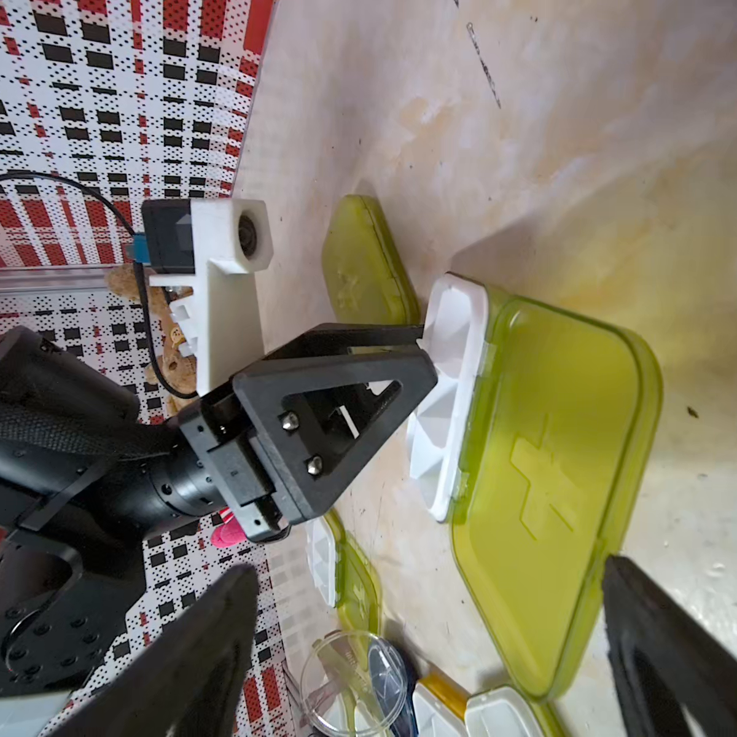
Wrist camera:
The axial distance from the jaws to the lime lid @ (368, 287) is 182 millimetres.
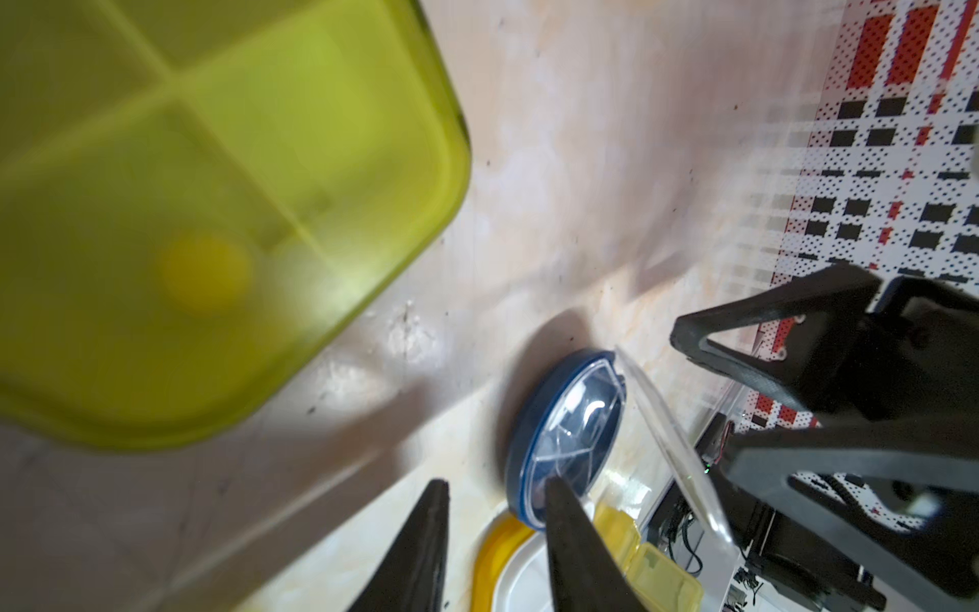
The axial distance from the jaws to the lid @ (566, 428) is 39 millimetres.
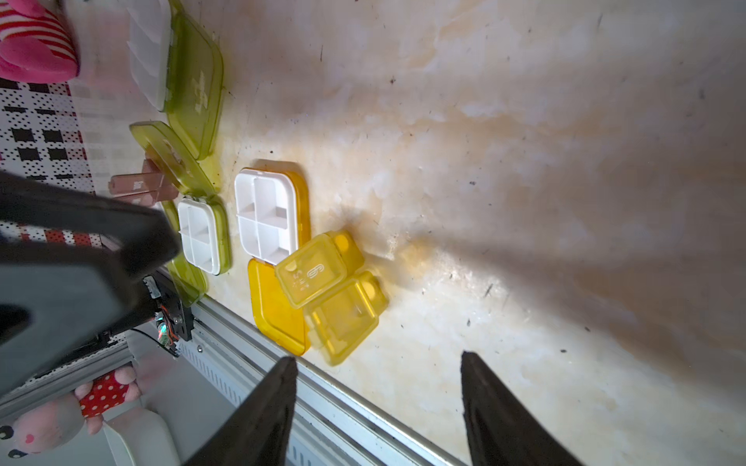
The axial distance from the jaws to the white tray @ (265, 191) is 115 millimetres.
